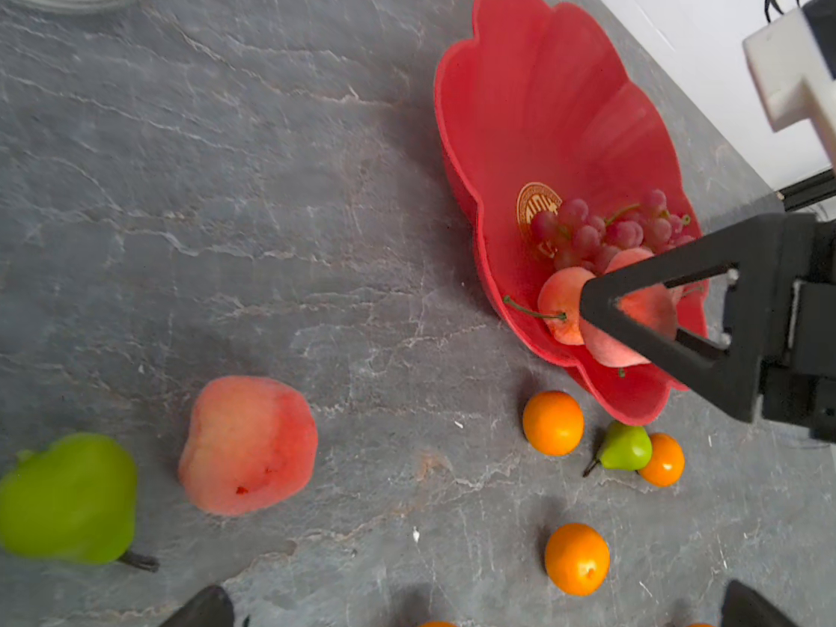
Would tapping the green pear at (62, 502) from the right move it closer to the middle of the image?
no
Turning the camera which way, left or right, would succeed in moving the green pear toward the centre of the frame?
left
